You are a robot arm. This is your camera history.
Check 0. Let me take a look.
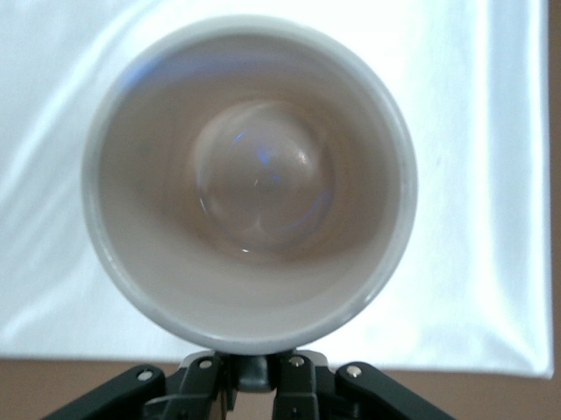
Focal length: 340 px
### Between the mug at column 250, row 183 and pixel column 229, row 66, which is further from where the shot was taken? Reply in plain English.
Given pixel column 229, row 66 and the mug at column 250, row 183, the farther one from the lens is the mug at column 250, row 183.

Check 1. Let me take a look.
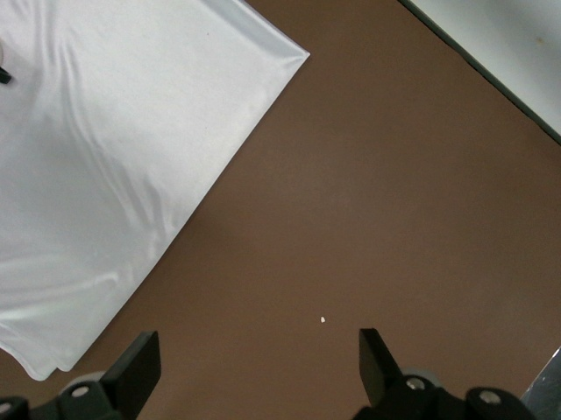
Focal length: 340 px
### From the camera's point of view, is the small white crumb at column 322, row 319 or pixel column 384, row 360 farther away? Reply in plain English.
Of pixel column 384, row 360 and the small white crumb at column 322, row 319, the more distant from the viewpoint is the small white crumb at column 322, row 319.

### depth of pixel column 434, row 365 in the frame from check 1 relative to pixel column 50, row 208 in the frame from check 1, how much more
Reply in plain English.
Taking pixel column 50, row 208 in the frame from check 1 as the reference, pixel column 434, row 365 in the frame from check 1 is farther away by 3.9 in.

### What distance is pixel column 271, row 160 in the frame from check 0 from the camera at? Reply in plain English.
The z-distance from the camera to pixel column 271, row 160 in the frame from check 0 is 7.0 in.

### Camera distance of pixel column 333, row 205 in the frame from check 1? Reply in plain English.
In camera coordinates, pixel column 333, row 205 in the frame from check 1 has a depth of 23.4 in.

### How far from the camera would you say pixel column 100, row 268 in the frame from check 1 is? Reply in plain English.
In camera coordinates, pixel column 100, row 268 in the frame from check 1 has a depth of 22.2 in.

